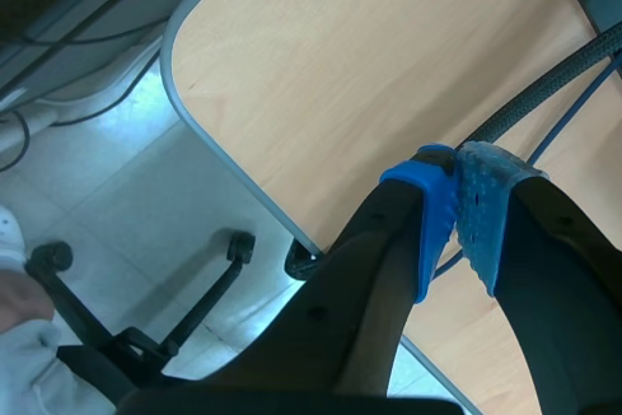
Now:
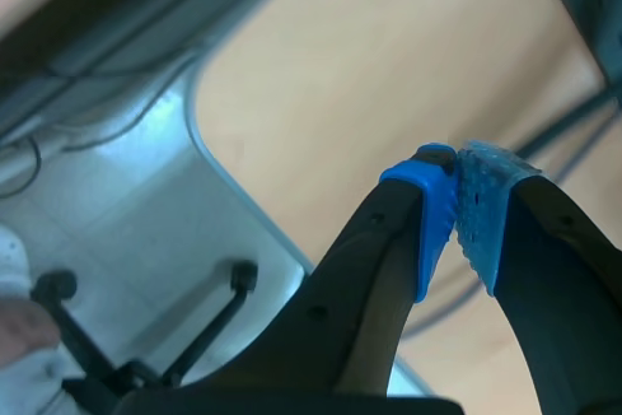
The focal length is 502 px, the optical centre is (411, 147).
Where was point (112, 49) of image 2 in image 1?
[91, 15]
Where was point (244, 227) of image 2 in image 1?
[239, 199]
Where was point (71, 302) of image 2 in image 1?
[67, 274]
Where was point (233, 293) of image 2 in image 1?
[229, 263]
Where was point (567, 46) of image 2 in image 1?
out of view
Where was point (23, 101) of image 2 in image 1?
[1, 70]
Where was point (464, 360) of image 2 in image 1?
[456, 322]
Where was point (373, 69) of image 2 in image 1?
[356, 26]
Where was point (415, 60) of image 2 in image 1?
[400, 16]
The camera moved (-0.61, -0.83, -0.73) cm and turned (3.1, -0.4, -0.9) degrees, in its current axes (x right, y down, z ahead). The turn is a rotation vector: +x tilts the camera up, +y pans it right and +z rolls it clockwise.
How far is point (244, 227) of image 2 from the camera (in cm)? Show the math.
Match in image 1: (239, 199)
Lens distortion: small
Without the rotation = (239, 199) rotated by (-3.1, 0.4, 0.9) degrees = (241, 224)
Parallax in x = 241 - 244 = -3 px, too small to triangulate
Depth ≈ 110.6 cm
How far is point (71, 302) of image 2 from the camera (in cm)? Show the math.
Match in image 1: (67, 274)
Lens distortion: small
Without the rotation = (67, 274) rotated by (-3.1, 0.4, 0.9) degrees = (65, 297)
Parallax in x = 65 - 71 = -6 px, too small to triangulate
Depth ≈ 109.7 cm
